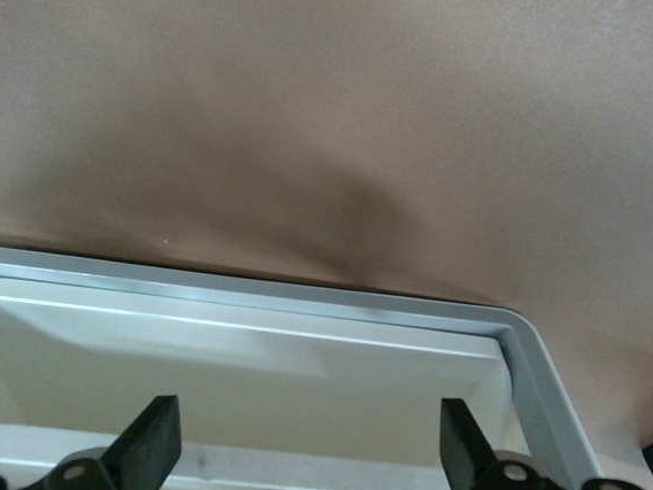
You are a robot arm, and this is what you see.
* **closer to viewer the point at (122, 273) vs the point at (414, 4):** The point at (414, 4).
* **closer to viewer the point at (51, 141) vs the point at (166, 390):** The point at (51, 141).
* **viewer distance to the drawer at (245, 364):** 214 millimetres.
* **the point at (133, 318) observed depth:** 197 millimetres.
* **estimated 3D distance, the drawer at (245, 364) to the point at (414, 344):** 81 millimetres.
